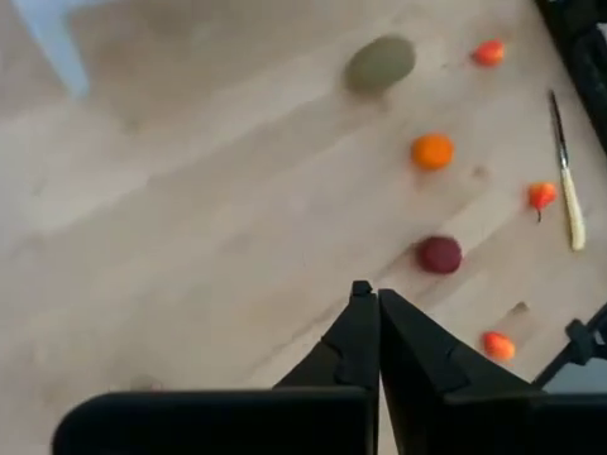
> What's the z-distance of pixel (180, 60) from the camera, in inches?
About 15.1 in.
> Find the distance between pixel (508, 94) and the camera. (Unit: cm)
About 50.3 cm.
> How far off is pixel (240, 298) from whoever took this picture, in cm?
About 38.3 cm.
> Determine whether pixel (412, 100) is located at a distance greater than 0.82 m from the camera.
No.
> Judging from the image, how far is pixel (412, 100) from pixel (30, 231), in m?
About 0.388 m.
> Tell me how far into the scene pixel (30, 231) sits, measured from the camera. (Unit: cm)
About 33.7 cm.
